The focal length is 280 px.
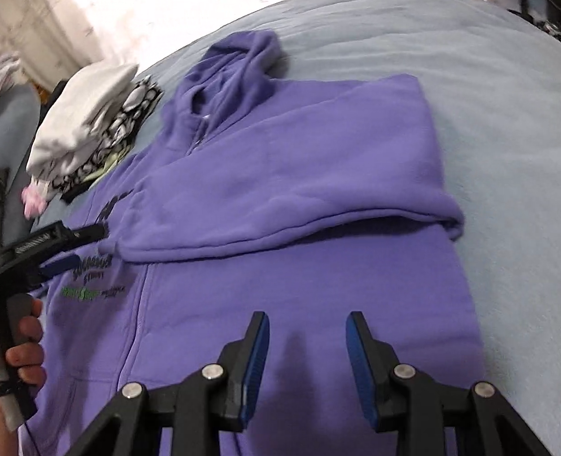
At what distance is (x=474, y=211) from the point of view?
14.7 centimetres

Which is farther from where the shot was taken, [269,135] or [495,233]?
[269,135]

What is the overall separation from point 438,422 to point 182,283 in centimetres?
20.0

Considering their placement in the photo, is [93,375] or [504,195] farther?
[93,375]

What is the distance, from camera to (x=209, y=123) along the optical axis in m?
0.34

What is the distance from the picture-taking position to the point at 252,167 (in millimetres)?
255

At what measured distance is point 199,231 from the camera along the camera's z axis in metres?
0.23

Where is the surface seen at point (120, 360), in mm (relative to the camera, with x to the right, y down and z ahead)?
(-143, 110, 188)

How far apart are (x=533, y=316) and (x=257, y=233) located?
191 millimetres

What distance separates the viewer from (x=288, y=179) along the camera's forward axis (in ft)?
0.73

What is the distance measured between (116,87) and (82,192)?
0.25 m

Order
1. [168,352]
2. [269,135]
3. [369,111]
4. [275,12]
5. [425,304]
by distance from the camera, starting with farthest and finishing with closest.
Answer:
[275,12], [269,135], [369,111], [168,352], [425,304]

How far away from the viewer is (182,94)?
39.6cm

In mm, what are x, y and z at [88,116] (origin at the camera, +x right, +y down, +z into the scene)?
(-371, -218, 398)

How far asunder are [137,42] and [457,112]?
4.688 ft

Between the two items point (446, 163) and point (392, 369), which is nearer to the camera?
point (392, 369)

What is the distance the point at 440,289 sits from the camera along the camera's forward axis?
12.6 centimetres

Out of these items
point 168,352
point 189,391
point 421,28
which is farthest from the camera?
point 421,28

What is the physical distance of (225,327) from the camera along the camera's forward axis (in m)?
0.17

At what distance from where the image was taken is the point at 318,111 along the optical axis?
0.866ft

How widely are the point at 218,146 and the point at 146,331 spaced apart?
0.675 feet

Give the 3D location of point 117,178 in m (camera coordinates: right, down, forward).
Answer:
(-0.273, -0.086, 0.395)

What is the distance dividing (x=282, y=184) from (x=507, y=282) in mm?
179
